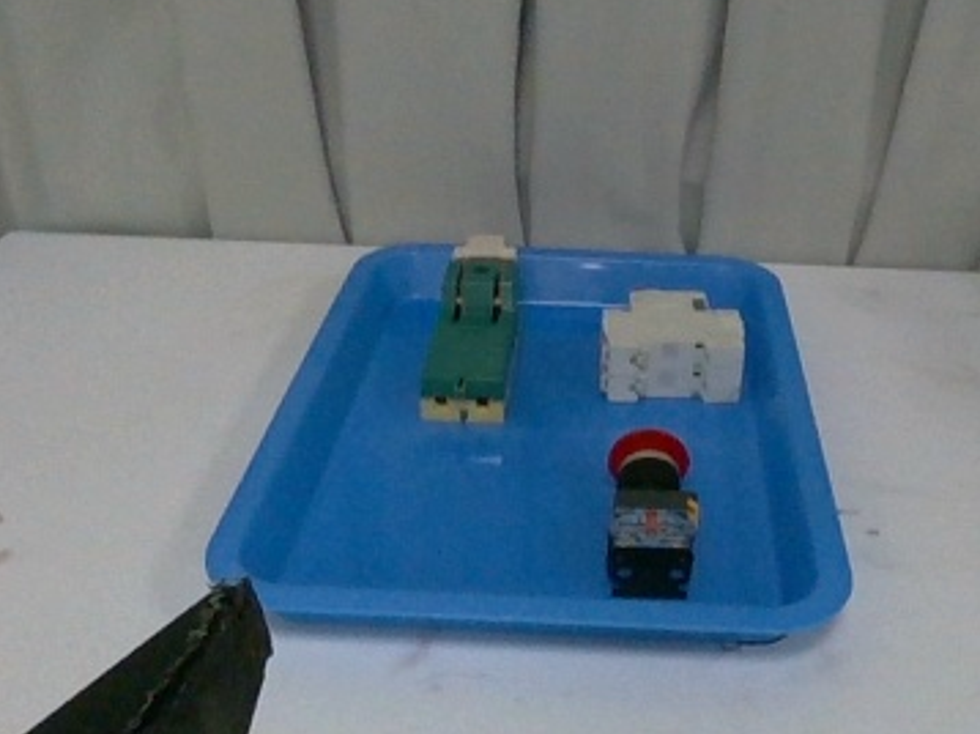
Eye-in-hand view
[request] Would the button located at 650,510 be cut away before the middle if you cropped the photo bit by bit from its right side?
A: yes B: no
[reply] A
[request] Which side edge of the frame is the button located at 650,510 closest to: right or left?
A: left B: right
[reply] B
